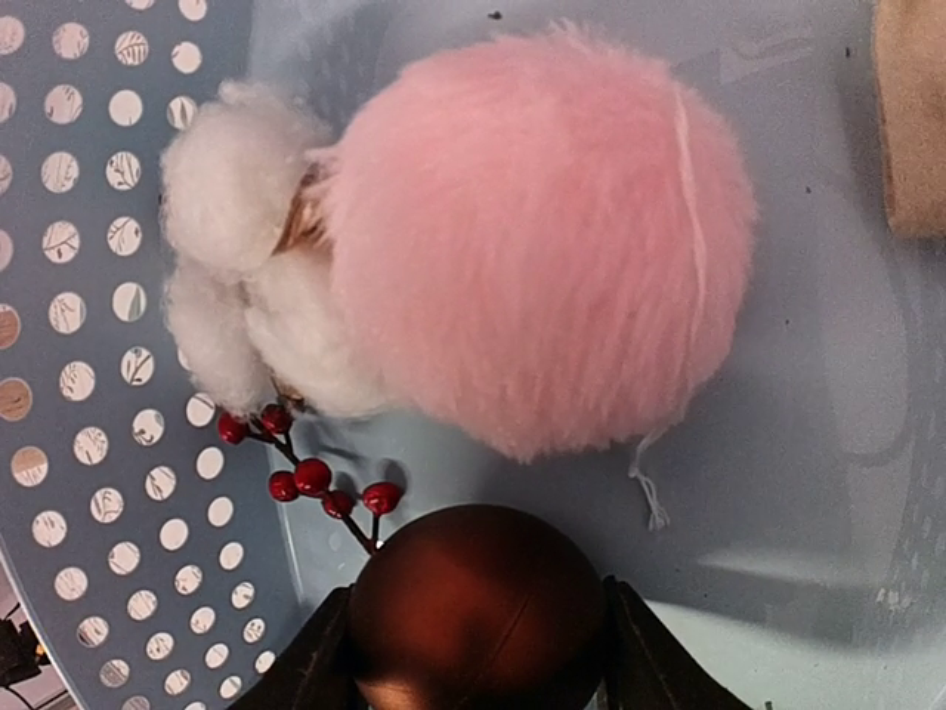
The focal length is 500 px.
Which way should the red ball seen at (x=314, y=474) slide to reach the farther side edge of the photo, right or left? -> right
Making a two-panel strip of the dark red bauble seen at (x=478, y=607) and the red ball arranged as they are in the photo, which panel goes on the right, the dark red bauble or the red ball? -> the dark red bauble
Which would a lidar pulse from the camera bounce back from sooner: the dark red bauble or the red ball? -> the dark red bauble
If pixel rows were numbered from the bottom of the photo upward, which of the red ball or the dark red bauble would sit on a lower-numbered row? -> the dark red bauble
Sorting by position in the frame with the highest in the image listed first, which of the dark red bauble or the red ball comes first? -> the red ball
